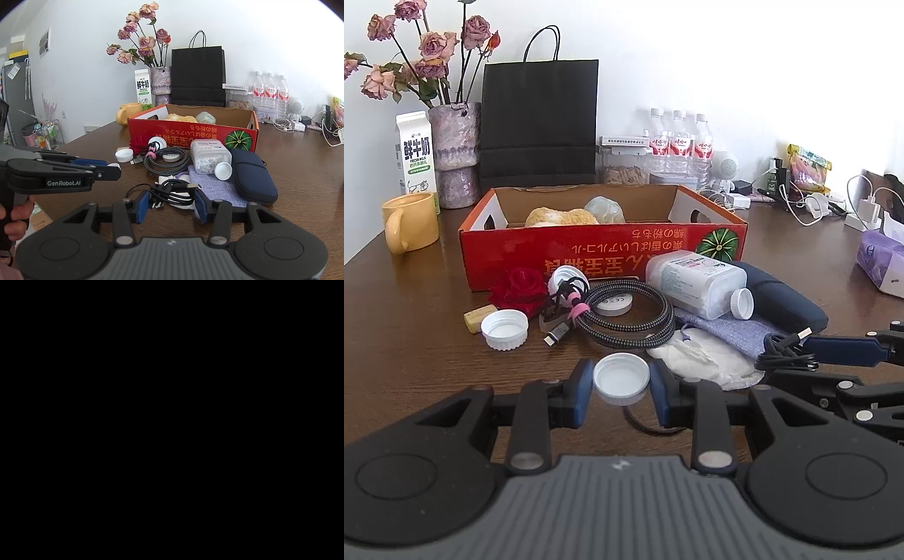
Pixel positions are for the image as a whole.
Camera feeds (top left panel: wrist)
If you measured straight from the spot at [288, 198] to the spot at [236, 248] with a ruler, what would you get?
22.9 centimetres.
What's the camera depth reading for the spot at [236, 248]?
4.9 centimetres.
How far away does the spot at [169, 136] sit from the point where this was shot?
37.6 centimetres.
How far does the camera sit from the spot at [80, 109]?
125.8 centimetres.
how far away is the spot at [70, 65] from the camera in this shot
109.8 centimetres.
Estimate depth: the spot at [288, 198].
20.4 centimetres.
